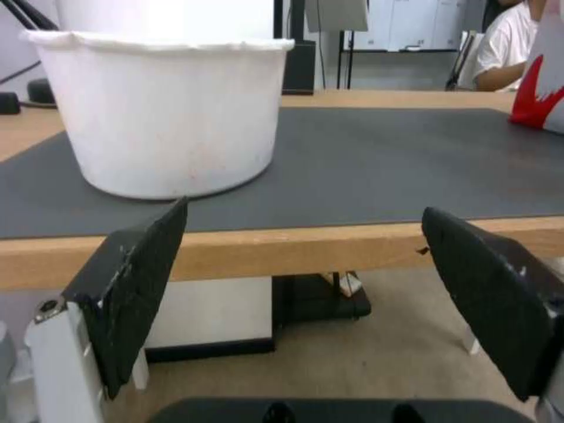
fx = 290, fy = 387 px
farther one between the bowl near (x=165, y=111) and the tote near (x=537, y=100) = tote
spatial distance the tote near (x=537, y=100) to the bowl near (x=165, y=111) (millimeters) = 574
nearest pick (the spot at (x=139, y=271), the spot at (x=264, y=212)) = spot at (x=139, y=271)
